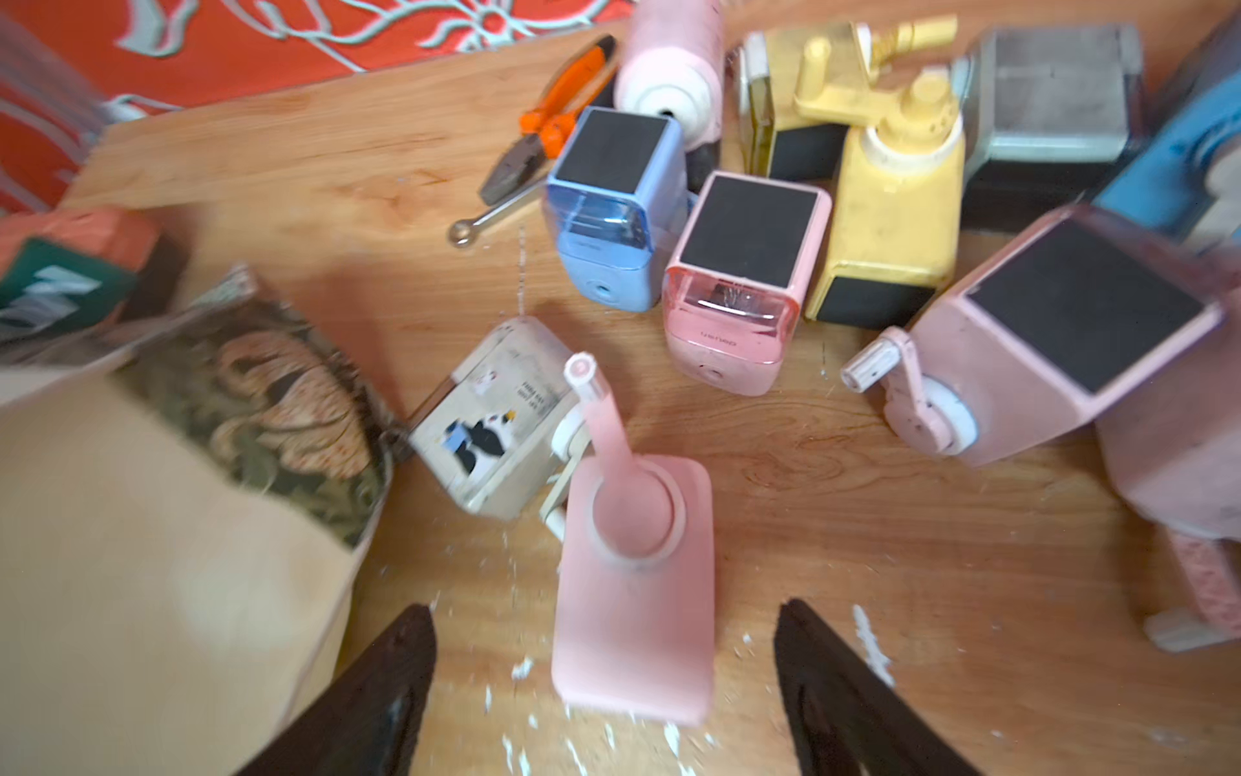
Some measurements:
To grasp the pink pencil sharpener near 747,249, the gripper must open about 2.1 inches.
